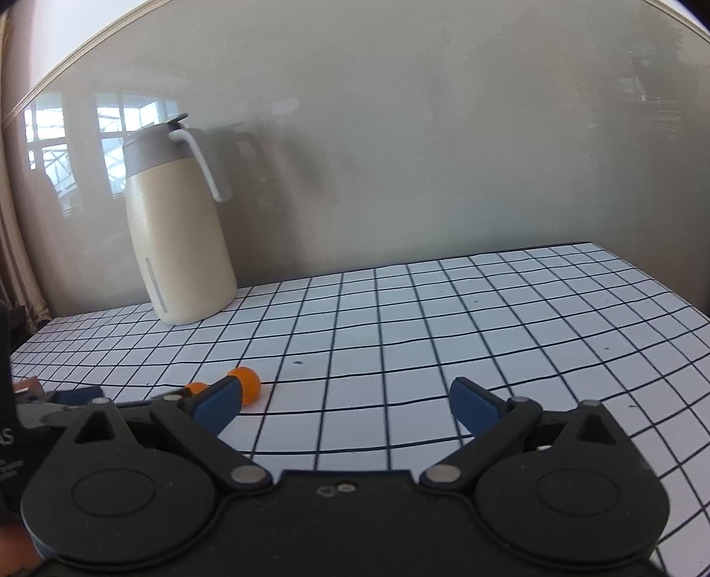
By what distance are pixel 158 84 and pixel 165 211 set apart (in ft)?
0.887

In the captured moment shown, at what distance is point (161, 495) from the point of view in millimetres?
44

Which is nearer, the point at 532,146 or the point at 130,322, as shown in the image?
the point at 532,146

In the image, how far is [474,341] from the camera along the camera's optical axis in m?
0.287

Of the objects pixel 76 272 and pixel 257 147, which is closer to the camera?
pixel 257 147

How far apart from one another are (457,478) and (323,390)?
21.7cm

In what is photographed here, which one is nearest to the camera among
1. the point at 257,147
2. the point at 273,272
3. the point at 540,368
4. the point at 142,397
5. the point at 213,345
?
the point at 540,368

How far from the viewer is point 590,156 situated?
415 mm

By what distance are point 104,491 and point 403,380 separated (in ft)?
0.777

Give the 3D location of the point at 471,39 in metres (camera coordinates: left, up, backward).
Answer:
(-0.184, 0.396, -0.359)

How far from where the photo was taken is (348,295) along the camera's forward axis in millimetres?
420

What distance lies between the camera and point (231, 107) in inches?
16.68

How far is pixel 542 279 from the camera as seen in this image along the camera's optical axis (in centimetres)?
36.8

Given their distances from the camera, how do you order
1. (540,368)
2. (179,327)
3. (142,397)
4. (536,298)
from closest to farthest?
(540,368) → (142,397) → (536,298) → (179,327)

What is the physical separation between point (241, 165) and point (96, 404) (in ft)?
1.539

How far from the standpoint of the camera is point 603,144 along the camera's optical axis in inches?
15.81

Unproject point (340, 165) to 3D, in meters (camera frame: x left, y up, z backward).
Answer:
(0.013, 0.199, -0.459)

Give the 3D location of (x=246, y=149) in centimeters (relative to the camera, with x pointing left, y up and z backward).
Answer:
(15.7, 23.3, -45.3)

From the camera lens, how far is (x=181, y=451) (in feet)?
0.212

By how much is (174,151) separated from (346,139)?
242 mm

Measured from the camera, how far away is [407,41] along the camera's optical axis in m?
0.371

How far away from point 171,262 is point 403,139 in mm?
362

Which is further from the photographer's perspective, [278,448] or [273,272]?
[273,272]
